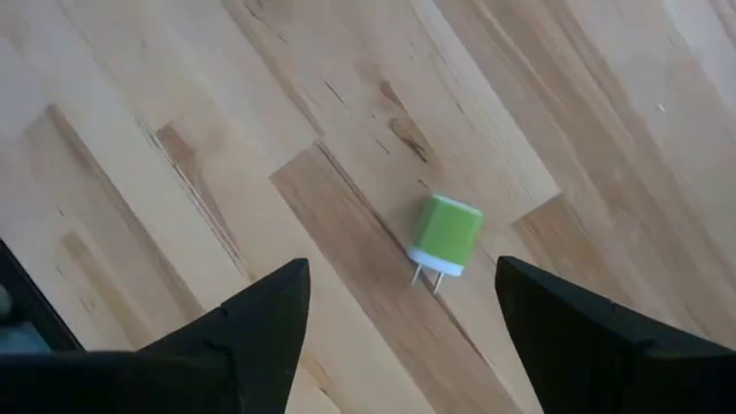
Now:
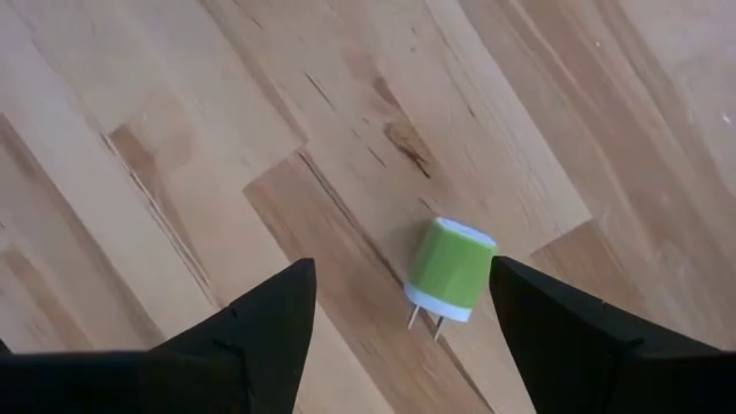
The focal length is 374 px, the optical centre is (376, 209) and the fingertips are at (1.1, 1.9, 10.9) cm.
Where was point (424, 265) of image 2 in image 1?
[423, 231]
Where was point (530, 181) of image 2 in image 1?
[508, 162]
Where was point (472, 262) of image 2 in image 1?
[463, 228]
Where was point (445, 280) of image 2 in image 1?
[441, 242]
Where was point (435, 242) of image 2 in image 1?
[432, 211]
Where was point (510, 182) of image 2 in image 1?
[492, 164]
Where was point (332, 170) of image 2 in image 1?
[345, 158]
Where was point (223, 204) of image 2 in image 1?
[253, 189]
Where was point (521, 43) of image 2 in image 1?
[499, 52]
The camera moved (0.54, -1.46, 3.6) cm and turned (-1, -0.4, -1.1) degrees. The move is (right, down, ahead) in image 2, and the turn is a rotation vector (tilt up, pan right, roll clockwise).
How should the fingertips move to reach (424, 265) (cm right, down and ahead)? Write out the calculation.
Same point in image 1: (423, 231)
Lens distortion: small
Without the rotation = (423, 231) rotated by (1, 0.4, 1.1) degrees = (425, 225)
Parallax in y = 225 − 265 = -40 px
Pixels from centre = 225 − 209 = 16 px
Depth = (focal length × move down − pixels from centre × move ahead) / parallax = (374 × (-1.46) − 16 × 3.6) / (-40) = (-546.04 − 57.6) / (-40) = -603.64 / (-40) = 15.1 cm
Right of the camera = (x − centre x) × depth / focal length = (424 − 376) × 15.1 / 374 = 1.9 cm
Down from the camera = (y − centre y) × depth / focal length = (265 − 209) × 15.1 / 374 = 2.3 cm
From the fingertips = (right, down, depth) − fingertips = (1.9, 2.3, 15.1) − (1.1, 1.9, 10.9) = (0.8, 0.4, 4.2) cm
Between the fingers? no
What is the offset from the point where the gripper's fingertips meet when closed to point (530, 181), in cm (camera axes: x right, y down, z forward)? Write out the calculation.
Same point in image 1: (508, 162)
Lens distortion: small
Without the rotation = (508, 162) rotated by (1, 0.4, 1.1) degrees = (512, 158)
Parallax in y = 158 − 181 = -23 px
Pixels from centre = 158 − 209 = -51 px
Depth = (focal length × move down − pixels from centre × move ahead) / parallax = (374 × (-1.46) − (-51) × 3.6) / (-23) = (-546.04 − (-183.6)) / (-23) = -362.44 / (-23) = 15.8 cm
Right of the camera = (x − centre x) × depth / focal length = (530 − 376) × 15.8 / 374 = 6.5 cm
Down from the camera = (y − centre y) × depth / focal length = (181 − 209) × 15.8 / 374 = -1.2 cm
From the fingertips = (right, down, depth) − fingertips = (6.5, -1.2, 15.8) − (1.1, 1.9, 10.9) = (5.4, -3.1, 4.9) cm
Between the fingers? no
